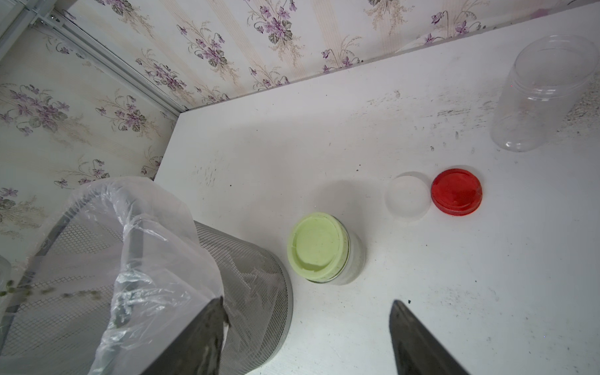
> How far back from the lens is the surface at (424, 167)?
0.356 meters
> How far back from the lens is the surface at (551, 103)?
0.226 meters
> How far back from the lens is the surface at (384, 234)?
0.350 meters
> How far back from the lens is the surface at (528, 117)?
0.251 meters
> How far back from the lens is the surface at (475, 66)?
0.375 meters
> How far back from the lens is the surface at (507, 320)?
0.252 meters
